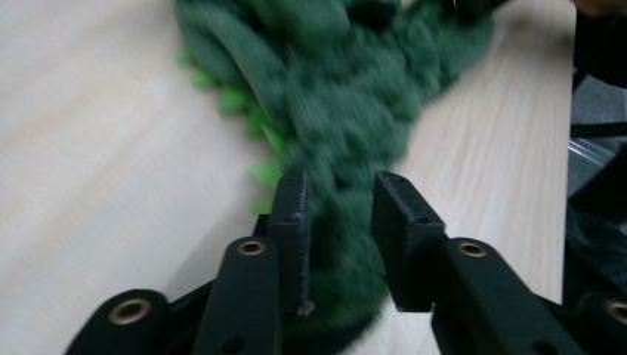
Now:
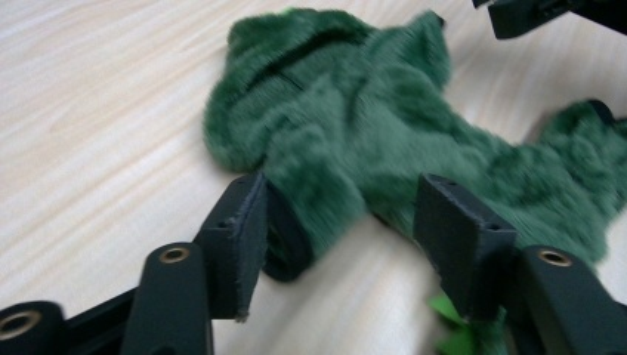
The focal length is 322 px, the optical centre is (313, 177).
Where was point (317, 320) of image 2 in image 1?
[58, 186]
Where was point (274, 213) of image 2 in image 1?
moved
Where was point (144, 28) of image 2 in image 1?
out of view
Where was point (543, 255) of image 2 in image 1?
on the gripper
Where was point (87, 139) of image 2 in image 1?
out of view
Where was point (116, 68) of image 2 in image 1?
out of view
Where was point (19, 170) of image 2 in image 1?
out of view
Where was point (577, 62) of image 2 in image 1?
out of view
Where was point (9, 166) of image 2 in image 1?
out of view
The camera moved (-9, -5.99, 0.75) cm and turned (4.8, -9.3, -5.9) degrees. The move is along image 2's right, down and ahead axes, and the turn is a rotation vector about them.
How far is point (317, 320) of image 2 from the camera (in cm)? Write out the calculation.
In image 1: (58, 186)
Lens distortion: small
Without the rotation = (58, 186) rotated by (-4.8, 9.3, 5.9) degrees = (132, 190)
Parallax in x = 132 − 317 = -185 px
Pixels from centre = 132 − 313 = -181 px
Depth = (focal length × move right − pixels from centre × move ahead) ÷ parallax = (322 × (-9) − (-181) × 0.75) ÷ (-185) = (-2898 − (-135.75)) ÷ (-185) = -2762.25 ÷ (-185) = 14.9 cm
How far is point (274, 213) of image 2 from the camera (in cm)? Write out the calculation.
In image 1: it moved, so can't triangulate
Depth ≈ 11.4 cm
